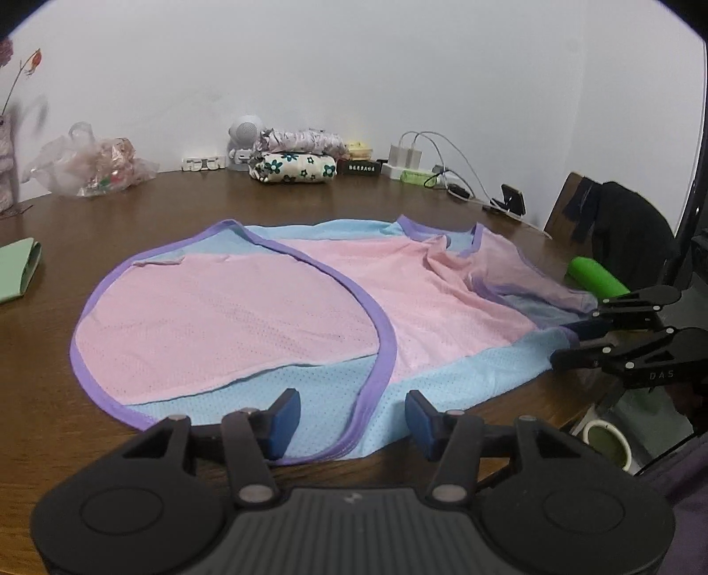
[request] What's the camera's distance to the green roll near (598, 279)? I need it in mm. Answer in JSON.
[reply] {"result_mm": 384}
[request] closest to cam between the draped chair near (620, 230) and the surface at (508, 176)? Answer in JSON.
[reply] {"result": "draped chair near (620, 230)"}
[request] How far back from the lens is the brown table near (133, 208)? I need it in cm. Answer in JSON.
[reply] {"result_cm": 39.8}
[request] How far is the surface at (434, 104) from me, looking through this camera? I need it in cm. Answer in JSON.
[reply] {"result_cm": 78.8}
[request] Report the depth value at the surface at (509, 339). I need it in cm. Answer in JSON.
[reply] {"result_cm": 24.9}
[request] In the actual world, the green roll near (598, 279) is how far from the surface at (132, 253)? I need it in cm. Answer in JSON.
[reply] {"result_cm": 59.9}
